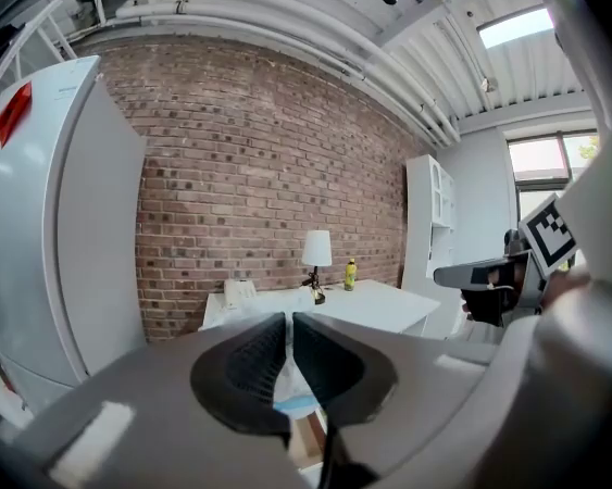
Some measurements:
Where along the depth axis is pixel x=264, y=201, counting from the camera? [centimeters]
91.9 centimeters.
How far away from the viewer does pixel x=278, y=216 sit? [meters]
0.973 meters.
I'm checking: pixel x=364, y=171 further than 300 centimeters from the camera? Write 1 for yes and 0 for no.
0
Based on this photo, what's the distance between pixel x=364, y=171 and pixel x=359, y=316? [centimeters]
115.9 centimeters.
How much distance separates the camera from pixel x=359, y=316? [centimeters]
73.9 centimeters.
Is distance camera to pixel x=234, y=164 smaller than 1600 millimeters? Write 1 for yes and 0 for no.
1
